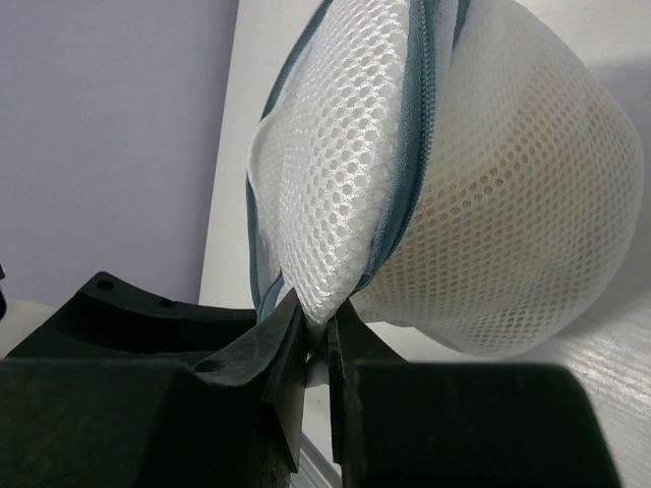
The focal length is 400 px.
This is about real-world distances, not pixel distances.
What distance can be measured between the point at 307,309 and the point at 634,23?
0.721 ft

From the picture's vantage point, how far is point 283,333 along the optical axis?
0.311 feet

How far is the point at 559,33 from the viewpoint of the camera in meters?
0.228

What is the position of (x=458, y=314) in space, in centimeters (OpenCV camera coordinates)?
(4.7, 2.7, 14.9)

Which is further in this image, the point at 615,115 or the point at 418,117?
the point at 615,115

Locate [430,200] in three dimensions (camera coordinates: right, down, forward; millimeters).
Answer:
(29, -12, 119)

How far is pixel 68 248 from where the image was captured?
2.099ft

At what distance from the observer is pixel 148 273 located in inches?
28.22

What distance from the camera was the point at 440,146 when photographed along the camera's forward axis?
114 mm

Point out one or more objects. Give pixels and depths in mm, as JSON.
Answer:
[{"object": "zipper", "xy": [411, 153], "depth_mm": 96}]

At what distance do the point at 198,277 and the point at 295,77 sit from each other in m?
0.679

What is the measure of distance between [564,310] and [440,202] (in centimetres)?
7.9

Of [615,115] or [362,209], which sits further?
[615,115]

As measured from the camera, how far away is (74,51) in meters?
0.595

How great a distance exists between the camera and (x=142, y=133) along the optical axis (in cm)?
66.7

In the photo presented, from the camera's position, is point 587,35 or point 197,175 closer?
point 587,35

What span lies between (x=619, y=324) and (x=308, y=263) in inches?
6.78

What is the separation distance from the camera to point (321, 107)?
0.383 ft
